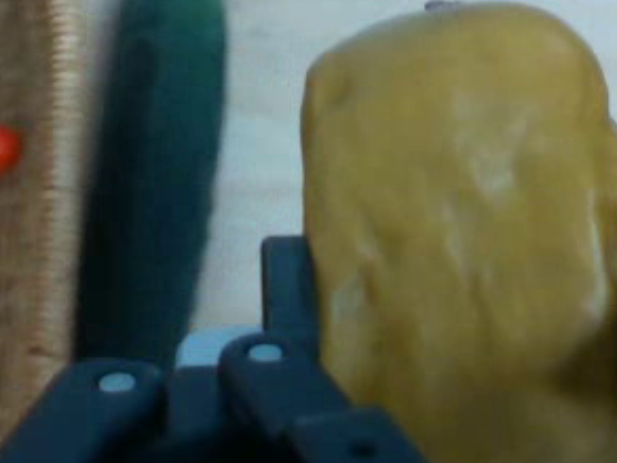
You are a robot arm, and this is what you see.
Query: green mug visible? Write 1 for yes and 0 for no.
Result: 0
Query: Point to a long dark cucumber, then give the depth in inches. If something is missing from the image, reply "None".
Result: (155, 155), 15.7 in
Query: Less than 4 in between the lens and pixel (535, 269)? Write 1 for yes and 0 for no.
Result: 0
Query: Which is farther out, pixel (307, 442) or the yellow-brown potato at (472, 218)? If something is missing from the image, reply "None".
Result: For pixel (307, 442) versus the yellow-brown potato at (472, 218), the deeper object is the yellow-brown potato at (472, 218).
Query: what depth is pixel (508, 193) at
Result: In this image, the depth of pixel (508, 193) is roughly 7.1 in.
